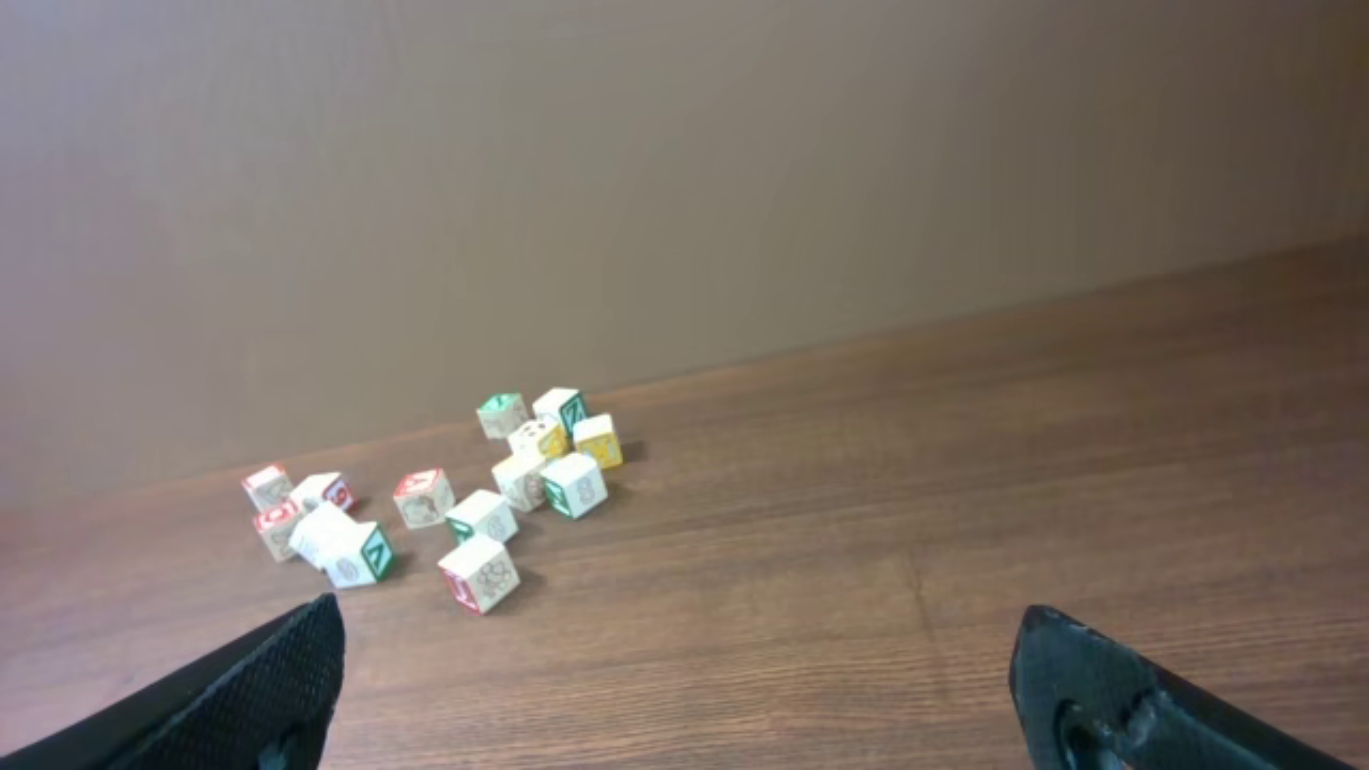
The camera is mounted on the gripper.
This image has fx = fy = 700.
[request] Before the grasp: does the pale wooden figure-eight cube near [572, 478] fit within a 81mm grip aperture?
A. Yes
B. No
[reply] A
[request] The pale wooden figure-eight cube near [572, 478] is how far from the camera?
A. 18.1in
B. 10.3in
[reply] A
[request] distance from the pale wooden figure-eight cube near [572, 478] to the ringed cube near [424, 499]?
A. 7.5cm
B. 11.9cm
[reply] B
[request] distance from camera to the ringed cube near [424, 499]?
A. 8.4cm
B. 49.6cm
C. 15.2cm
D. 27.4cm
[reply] B
